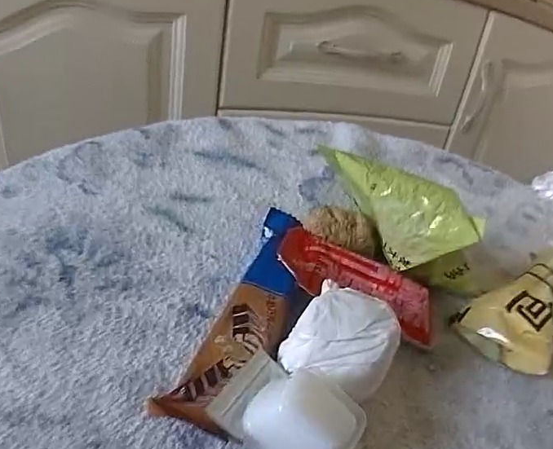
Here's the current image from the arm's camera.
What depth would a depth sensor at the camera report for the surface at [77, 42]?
572 mm

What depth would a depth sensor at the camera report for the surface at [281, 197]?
253 mm

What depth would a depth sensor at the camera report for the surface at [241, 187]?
253 mm

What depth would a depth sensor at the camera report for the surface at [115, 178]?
244 mm

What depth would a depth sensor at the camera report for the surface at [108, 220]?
219 mm

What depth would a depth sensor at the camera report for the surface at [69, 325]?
170 mm

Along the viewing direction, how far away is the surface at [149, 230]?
217 mm

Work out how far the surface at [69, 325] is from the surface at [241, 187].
114 mm

